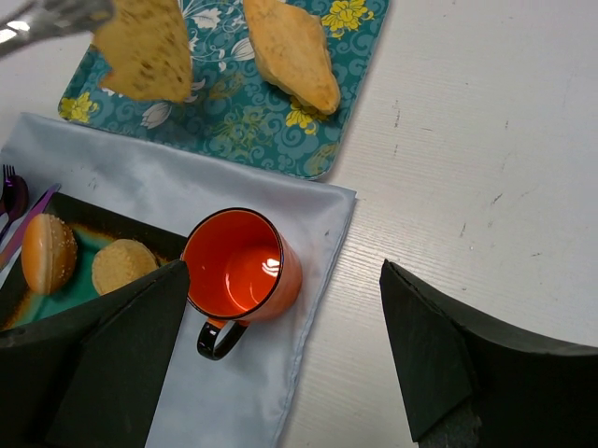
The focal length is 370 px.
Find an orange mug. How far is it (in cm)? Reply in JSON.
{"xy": [246, 274], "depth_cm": 36.1}
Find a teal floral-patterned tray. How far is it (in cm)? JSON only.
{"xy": [237, 119], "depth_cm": 42.1}
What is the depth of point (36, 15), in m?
0.30
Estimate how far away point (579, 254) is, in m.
0.31
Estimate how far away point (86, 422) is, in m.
0.08
